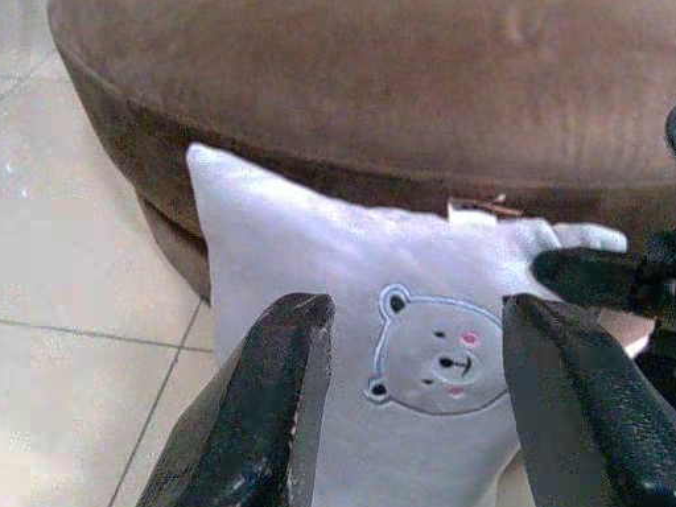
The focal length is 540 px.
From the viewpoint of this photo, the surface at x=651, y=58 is fifteen inches away.
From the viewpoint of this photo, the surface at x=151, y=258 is thirty-one inches away.
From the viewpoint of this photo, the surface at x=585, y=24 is sixteen inches away.
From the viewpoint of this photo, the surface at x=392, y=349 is twelve inches away.
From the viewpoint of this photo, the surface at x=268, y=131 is fifteen inches away.
